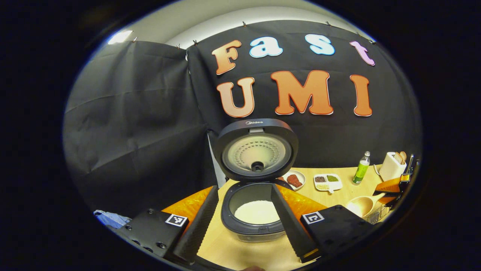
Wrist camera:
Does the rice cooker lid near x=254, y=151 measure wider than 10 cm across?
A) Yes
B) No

A

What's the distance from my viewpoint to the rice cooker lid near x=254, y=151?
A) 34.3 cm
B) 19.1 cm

A

